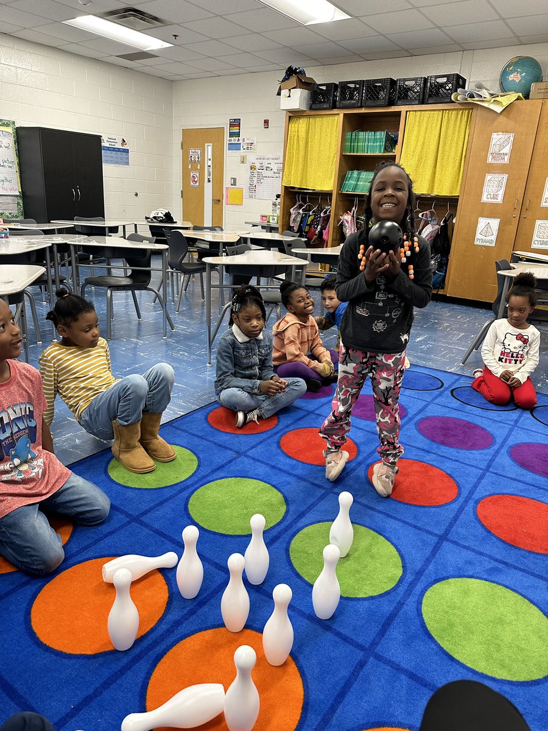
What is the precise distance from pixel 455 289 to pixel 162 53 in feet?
15.8

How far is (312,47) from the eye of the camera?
227 inches

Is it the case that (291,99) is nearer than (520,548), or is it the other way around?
(520,548)

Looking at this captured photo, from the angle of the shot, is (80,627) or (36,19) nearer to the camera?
(80,627)

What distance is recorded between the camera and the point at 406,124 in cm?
548

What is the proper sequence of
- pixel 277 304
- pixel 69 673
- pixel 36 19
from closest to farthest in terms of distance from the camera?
pixel 69 673
pixel 277 304
pixel 36 19

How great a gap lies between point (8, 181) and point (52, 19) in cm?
193

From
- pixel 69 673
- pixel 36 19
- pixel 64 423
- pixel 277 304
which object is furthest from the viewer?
pixel 36 19

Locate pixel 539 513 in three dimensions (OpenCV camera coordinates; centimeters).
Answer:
(96, 54, 177)

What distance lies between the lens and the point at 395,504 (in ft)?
5.83

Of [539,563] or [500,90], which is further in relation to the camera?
[500,90]

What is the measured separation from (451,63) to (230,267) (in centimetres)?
434

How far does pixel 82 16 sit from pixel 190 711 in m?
6.37

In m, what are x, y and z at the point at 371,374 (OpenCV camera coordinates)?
(0.35, 0.03, 1.75)

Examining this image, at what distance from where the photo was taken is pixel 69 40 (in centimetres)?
601

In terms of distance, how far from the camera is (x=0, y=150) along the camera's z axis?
6.05m

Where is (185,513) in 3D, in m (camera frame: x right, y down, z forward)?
(-0.30, 0.50, 1.64)

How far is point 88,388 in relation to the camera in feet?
6.26

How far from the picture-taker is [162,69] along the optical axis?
7.25 metres

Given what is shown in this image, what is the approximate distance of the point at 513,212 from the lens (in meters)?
5.08

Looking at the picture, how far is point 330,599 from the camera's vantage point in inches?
47.9

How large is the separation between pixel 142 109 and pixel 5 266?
620 centimetres

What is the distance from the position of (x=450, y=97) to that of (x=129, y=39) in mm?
3813
